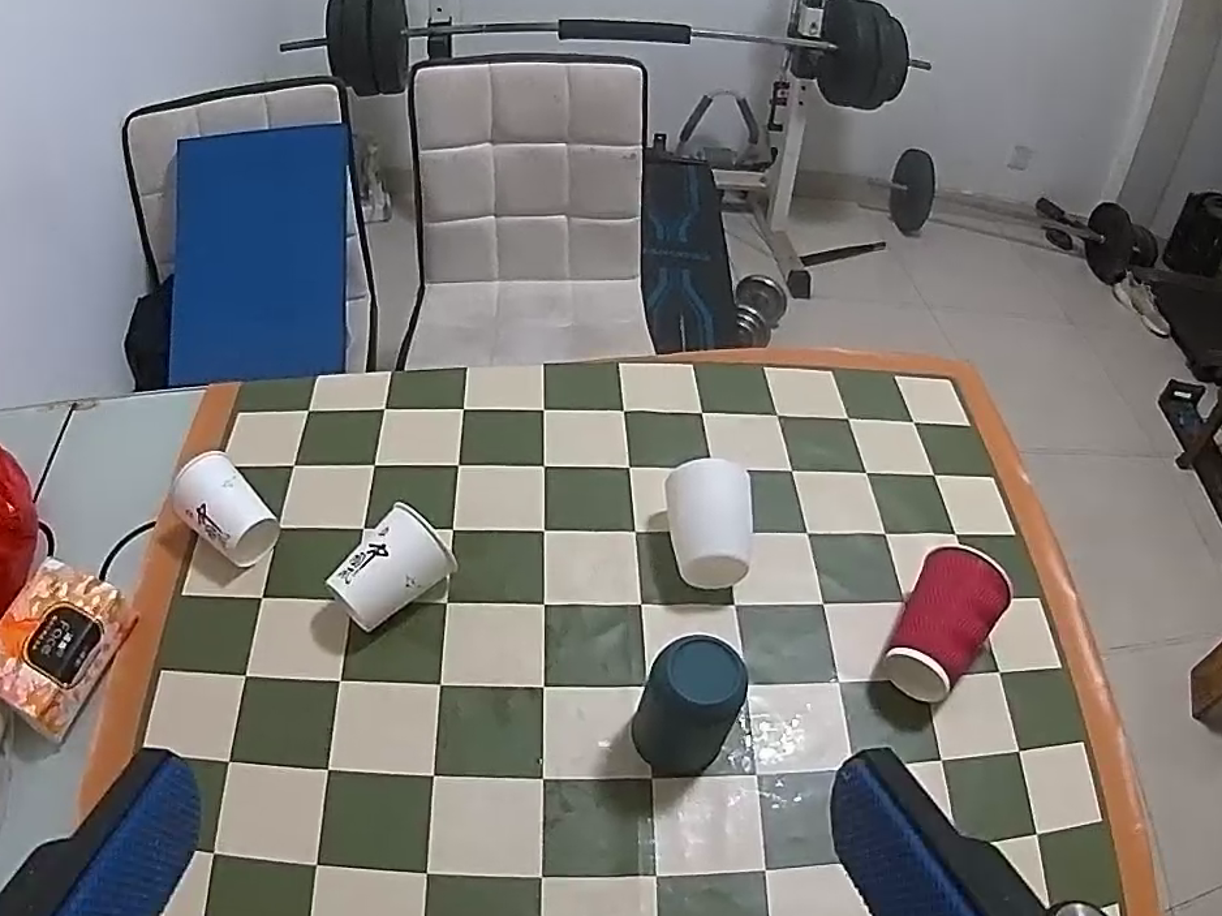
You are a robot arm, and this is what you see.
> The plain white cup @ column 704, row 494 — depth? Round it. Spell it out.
Sixty-three centimetres.
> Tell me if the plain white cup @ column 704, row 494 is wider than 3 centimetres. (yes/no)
Yes.
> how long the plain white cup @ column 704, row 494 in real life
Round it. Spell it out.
Eleven centimetres.
